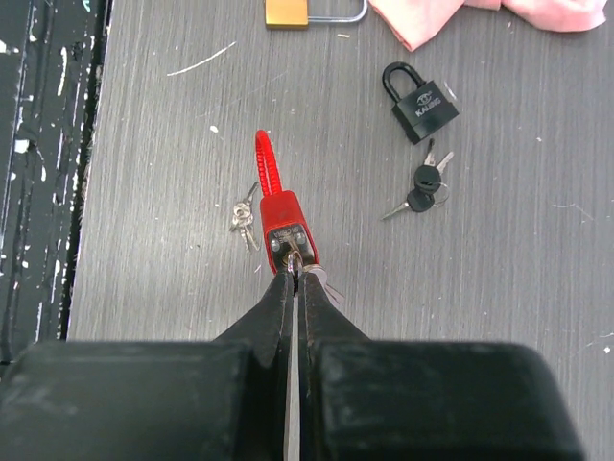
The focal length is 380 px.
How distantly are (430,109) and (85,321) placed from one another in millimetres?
411

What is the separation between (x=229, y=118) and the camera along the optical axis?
394mm

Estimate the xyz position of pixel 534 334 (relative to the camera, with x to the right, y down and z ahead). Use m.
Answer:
(0.269, 0.115, 0.431)

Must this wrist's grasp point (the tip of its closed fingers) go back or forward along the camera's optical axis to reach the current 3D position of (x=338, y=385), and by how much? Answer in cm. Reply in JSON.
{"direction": "back", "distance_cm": 11.5}

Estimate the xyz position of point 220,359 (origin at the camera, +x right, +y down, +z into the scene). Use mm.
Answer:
(-8, 12, 35)

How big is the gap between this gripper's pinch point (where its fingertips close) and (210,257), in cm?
25.2

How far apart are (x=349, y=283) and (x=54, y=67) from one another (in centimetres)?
37.1

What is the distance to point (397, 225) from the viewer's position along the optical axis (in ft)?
1.359

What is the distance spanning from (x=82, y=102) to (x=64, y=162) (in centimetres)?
6.3

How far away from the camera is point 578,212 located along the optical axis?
44.8 cm

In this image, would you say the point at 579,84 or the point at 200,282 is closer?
the point at 200,282

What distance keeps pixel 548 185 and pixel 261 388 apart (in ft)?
1.641

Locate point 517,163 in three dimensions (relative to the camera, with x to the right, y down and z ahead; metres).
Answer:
(0.253, -0.083, 0.439)

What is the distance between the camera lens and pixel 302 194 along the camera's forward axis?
1.316 feet

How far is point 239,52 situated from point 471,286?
362mm

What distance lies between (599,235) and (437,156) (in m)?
0.225

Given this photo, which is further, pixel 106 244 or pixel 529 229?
pixel 529 229

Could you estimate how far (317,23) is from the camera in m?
0.413

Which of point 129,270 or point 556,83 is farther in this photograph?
point 556,83

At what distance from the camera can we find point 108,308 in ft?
1.207

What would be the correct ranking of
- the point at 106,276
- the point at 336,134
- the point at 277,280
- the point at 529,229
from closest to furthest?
the point at 277,280 < the point at 106,276 < the point at 336,134 < the point at 529,229

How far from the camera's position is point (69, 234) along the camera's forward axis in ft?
1.201

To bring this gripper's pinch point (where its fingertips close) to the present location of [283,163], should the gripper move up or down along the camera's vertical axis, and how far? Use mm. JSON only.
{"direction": "up", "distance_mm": 93}

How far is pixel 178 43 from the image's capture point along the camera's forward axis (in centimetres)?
39.0

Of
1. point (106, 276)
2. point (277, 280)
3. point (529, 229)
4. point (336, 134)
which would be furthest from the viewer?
point (529, 229)

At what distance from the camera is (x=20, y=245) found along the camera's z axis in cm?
35.9

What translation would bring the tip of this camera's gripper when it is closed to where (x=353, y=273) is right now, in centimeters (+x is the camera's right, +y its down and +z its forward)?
(5.7, 2.3, 25.5)
